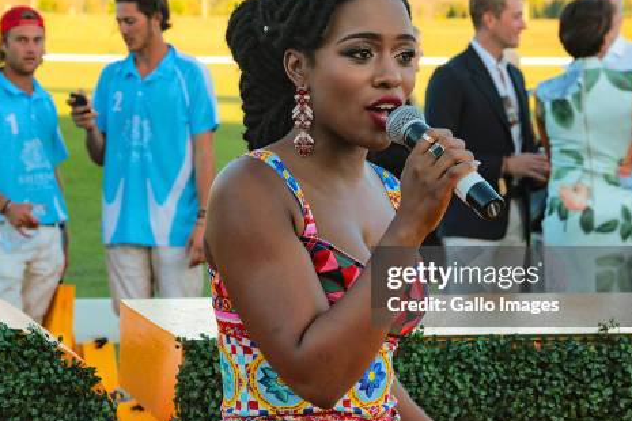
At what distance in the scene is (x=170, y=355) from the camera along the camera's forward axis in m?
9.19

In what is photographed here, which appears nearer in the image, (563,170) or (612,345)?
(612,345)

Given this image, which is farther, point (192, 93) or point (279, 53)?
point (192, 93)

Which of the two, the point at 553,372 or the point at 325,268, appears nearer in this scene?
the point at 325,268

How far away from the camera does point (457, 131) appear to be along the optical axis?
13.2 meters

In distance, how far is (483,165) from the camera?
1301 centimetres

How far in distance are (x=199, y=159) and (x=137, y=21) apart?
826mm

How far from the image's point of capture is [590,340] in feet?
31.5

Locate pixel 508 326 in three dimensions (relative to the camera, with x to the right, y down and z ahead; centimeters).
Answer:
(73, 44, 965)

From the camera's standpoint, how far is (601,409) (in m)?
9.50

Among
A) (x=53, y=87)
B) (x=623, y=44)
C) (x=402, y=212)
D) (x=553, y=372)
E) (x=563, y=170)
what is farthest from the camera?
(x=53, y=87)

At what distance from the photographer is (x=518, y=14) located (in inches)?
540

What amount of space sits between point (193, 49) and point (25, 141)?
65344 mm

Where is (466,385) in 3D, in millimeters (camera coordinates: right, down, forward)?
(555, 642, 9331)

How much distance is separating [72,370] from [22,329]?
27cm

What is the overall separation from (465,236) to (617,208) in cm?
85

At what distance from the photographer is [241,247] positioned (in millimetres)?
4184

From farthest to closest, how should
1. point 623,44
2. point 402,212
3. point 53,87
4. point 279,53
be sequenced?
1. point 53,87
2. point 623,44
3. point 279,53
4. point 402,212

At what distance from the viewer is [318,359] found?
400 centimetres

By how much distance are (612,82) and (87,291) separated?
38.3 feet

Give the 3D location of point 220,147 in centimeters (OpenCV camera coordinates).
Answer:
(-166, -110, 4425)

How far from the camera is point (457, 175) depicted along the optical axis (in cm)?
384

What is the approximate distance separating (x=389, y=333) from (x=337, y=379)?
1.48 feet
